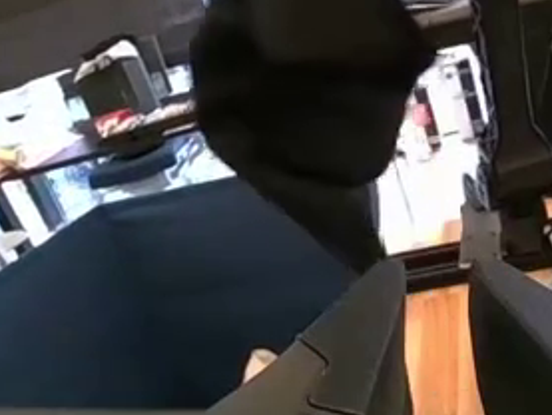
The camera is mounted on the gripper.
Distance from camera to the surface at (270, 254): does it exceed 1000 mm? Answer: No
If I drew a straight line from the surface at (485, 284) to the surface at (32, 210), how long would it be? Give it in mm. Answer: 3094 mm
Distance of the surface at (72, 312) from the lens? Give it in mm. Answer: 559 mm
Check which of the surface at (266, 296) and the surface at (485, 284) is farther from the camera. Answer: The surface at (266, 296)
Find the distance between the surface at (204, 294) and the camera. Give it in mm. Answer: 610 mm
